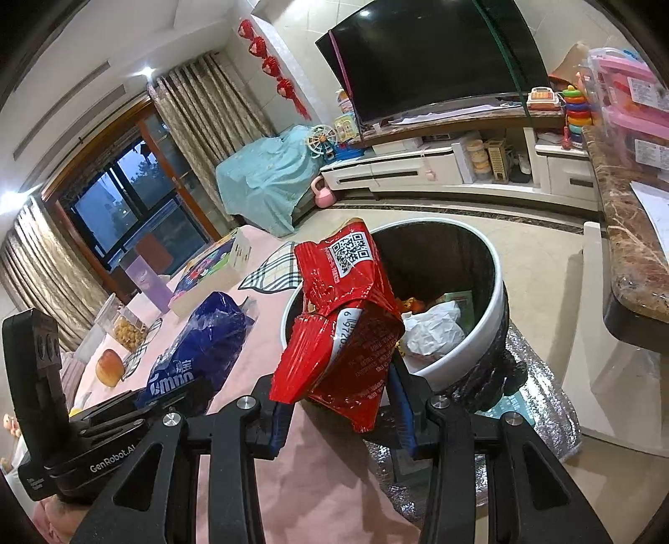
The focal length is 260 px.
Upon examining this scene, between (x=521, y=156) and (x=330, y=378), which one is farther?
(x=521, y=156)

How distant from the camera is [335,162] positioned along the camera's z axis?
1.76m

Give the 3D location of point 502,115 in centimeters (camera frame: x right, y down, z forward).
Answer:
(65.4, -69.2, 70.6)

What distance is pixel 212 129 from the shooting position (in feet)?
6.88

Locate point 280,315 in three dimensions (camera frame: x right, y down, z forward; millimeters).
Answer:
(-71, 34, 301)

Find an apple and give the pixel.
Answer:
[109, 366]

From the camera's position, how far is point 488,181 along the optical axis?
100.0 cm

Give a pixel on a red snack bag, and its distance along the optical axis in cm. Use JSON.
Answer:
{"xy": [347, 327], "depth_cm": 8.2}

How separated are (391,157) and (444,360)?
140.4 cm

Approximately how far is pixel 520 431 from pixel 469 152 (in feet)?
4.12

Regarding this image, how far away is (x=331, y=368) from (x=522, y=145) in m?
1.35

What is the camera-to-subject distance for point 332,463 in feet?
0.50

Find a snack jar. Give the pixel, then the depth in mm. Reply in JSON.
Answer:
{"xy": [127, 333], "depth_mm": 490}

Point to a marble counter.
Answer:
(627, 234)

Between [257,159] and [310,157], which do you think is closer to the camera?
[310,157]

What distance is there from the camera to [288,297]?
1.059 ft

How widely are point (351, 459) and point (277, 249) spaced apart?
1.343ft

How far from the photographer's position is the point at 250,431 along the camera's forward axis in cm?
6.8

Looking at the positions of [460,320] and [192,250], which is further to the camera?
[192,250]

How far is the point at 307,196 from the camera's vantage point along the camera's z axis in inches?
76.72

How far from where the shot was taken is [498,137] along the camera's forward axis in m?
0.90
